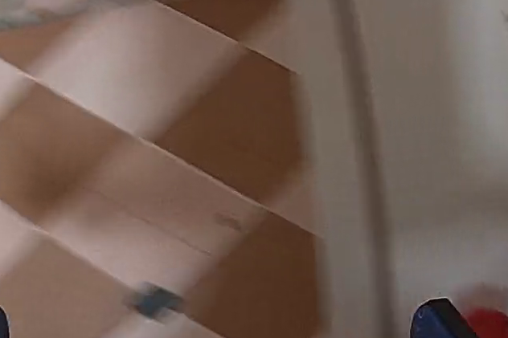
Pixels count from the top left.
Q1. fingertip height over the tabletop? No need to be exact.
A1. 44 mm

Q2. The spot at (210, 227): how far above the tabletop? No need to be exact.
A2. 0 mm

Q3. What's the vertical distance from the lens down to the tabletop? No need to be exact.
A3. 177 mm

